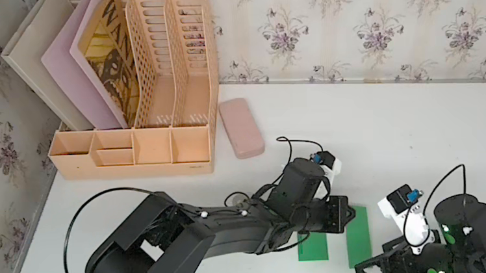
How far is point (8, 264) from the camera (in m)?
0.953
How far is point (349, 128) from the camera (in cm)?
114.2
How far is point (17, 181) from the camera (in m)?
0.987
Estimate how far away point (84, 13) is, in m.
0.933
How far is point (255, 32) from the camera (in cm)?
116.6
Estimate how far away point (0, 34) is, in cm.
92.7
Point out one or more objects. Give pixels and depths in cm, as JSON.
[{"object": "pink folder board", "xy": [65, 52], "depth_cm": 86.9}, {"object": "yellow black patterned book", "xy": [107, 45], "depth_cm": 100.0}]
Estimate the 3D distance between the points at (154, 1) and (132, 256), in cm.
71.9
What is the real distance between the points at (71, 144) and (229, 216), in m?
0.546
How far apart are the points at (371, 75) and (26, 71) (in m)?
0.802
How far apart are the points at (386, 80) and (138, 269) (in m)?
0.911
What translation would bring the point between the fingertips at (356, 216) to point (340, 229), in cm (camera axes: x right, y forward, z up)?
-4.2, -10.4, -0.3
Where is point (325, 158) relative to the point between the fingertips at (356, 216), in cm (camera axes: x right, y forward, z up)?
-6.3, -4.5, 11.4
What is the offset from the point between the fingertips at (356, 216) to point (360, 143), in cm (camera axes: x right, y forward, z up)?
3.3, 17.5, 13.6
